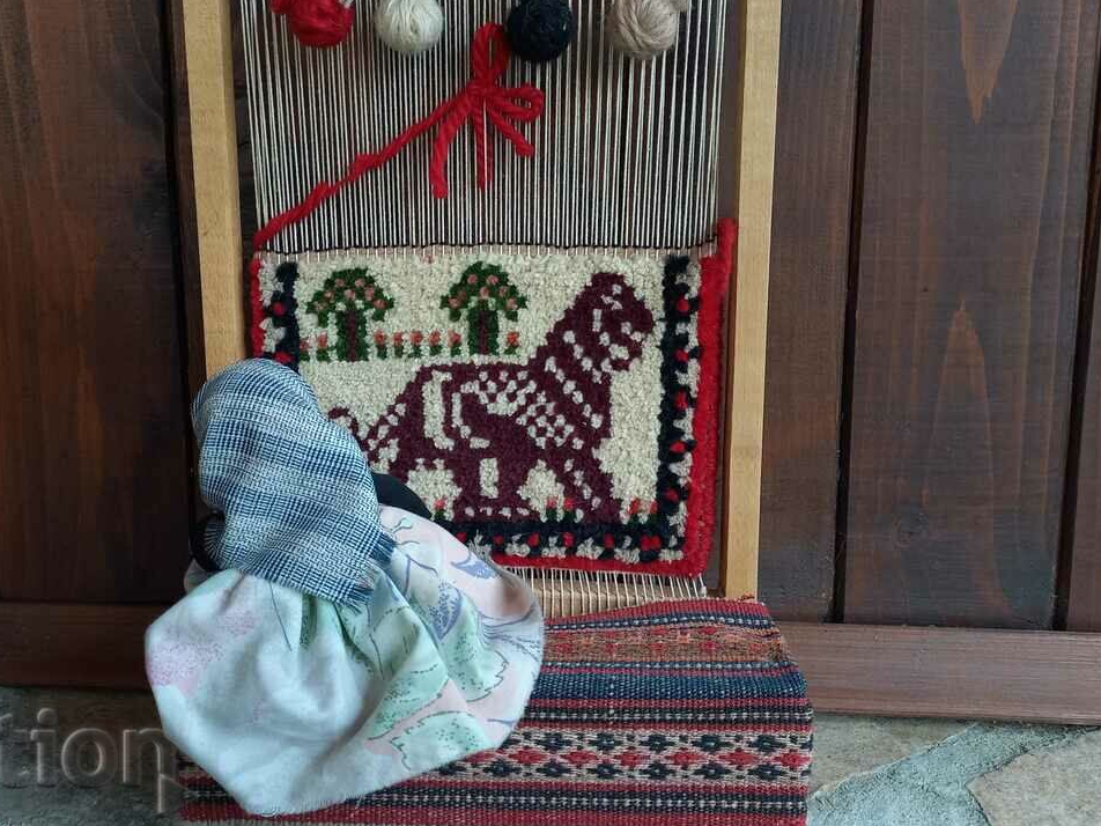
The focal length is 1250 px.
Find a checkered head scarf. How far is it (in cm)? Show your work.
Pixel: (285, 484)
Edges: (221, 373), (352, 600)
Size in pixels = √((352 - 221)² + (600 - 373)²) = 262 px
Actual size ≈ 9.6 cm
Depth = focal length · actual size / size in pixels = 1250 · 9.6 / 262 = 45.8 cm
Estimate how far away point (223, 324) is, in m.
0.536
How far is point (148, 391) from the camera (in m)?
0.605
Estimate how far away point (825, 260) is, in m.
0.579
